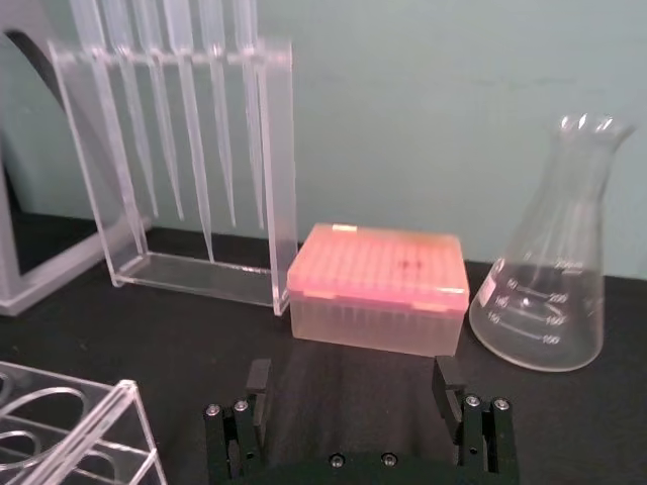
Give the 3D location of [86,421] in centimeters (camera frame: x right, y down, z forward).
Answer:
(-7.4, 5.6, 12.4)

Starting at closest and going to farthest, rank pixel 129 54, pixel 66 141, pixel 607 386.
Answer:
1. pixel 607 386
2. pixel 129 54
3. pixel 66 141

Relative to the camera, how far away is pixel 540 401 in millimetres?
232

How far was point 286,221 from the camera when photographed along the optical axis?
0.293m

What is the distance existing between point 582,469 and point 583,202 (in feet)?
0.458

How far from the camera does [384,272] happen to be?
26.4 centimetres

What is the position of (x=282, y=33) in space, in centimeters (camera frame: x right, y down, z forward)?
(-6.1, -32.1, 60.5)

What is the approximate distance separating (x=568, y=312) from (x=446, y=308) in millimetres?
70

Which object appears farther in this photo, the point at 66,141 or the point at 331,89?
the point at 66,141

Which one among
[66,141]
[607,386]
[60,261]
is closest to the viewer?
[607,386]

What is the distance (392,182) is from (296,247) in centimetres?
39.6

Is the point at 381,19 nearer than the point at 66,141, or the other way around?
the point at 381,19

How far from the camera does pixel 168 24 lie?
0.815ft

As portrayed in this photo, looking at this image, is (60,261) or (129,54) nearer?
(129,54)

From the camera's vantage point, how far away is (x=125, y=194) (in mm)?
318

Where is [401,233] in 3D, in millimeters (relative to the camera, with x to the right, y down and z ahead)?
(62, -7, 314)

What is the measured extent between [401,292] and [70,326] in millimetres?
240

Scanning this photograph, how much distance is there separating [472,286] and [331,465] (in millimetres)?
278

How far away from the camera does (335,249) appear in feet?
0.960

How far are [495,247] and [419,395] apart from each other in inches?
20.60

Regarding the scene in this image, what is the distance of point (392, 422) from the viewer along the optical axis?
220mm

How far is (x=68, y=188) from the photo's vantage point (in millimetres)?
836

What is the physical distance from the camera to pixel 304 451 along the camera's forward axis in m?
0.206
